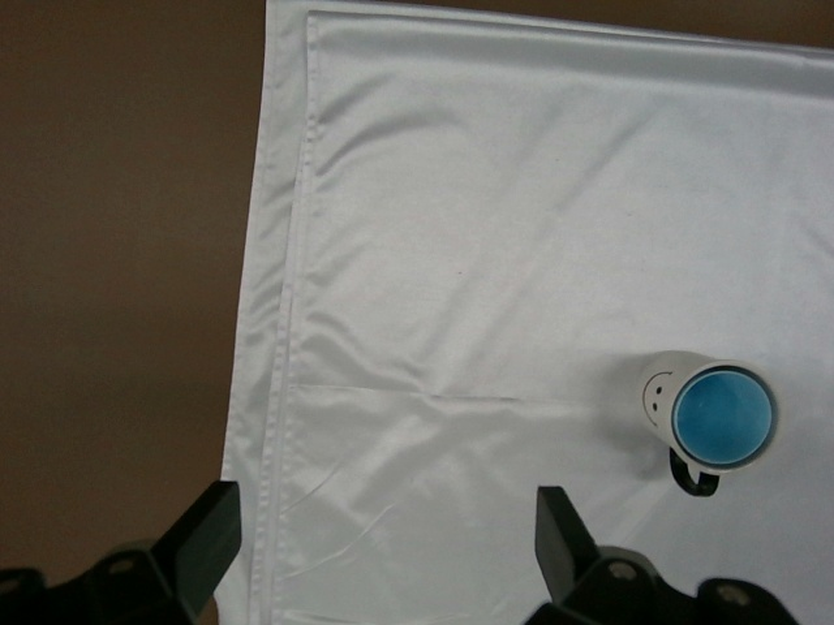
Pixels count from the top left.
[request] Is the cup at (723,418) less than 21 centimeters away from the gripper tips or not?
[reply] Nope.
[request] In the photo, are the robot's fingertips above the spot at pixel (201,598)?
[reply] Yep.
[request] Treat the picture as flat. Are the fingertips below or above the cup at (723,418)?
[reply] Below.
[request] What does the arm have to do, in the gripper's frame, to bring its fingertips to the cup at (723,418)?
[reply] 25.7 centimeters right; 4.1 centimeters down; 24.3 centimeters forward.
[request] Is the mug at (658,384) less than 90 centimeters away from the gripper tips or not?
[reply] Yep.
